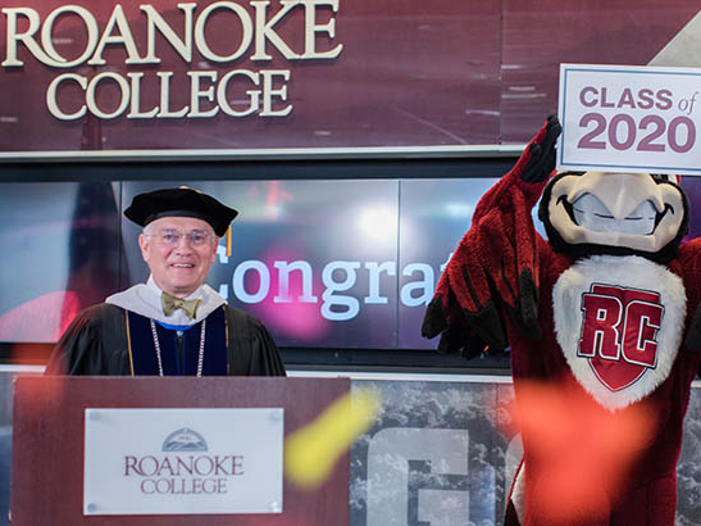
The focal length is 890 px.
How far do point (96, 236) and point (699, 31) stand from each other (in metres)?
2.40

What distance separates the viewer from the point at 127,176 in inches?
142

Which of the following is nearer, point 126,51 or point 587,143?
point 587,143

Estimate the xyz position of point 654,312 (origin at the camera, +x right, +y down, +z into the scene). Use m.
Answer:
(0.81, 0.13, 2.33)

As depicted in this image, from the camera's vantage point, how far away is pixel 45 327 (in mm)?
3591

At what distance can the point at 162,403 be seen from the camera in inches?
51.7

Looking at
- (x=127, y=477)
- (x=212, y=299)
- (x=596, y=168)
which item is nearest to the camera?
(x=127, y=477)

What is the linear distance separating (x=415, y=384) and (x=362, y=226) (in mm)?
631

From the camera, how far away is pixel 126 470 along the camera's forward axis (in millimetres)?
1304

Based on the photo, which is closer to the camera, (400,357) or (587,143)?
(587,143)

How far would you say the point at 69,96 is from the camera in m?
3.61

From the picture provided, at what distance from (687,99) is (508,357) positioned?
53.0 inches

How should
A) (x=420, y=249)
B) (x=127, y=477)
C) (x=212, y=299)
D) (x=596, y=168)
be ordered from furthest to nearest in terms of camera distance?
(x=420, y=249), (x=212, y=299), (x=596, y=168), (x=127, y=477)

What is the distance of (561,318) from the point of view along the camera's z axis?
239cm

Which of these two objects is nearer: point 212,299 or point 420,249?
point 212,299

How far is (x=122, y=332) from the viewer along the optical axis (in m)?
2.57

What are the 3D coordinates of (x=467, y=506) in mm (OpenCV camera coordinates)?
(428, 891, 3264)

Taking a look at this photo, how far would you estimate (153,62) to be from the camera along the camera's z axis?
11.6 feet

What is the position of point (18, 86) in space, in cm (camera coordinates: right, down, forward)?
(-131, -70, 365)

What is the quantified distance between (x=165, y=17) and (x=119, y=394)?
254 centimetres

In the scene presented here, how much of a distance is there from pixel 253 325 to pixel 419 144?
1055 mm

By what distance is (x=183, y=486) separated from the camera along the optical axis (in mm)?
1300

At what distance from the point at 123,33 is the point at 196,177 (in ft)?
2.05
